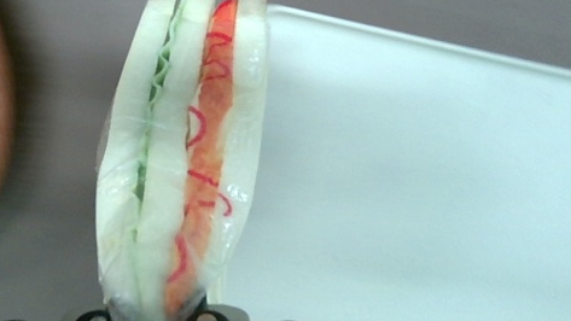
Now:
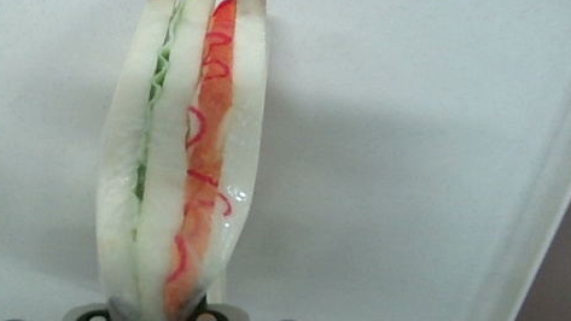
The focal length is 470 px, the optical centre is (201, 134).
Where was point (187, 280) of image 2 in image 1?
moved
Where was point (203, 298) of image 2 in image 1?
on the gripper
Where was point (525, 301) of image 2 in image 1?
out of view
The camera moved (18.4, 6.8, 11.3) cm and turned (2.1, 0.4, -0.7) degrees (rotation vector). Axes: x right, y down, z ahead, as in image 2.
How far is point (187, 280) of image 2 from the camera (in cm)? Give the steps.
Same point in image 1: it moved, so can't triangulate
Depth ≈ 12.8 cm
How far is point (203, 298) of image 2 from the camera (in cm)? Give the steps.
Same point in image 1: it moves with the camera, so can't triangulate
Depth ≈ 12.7 cm
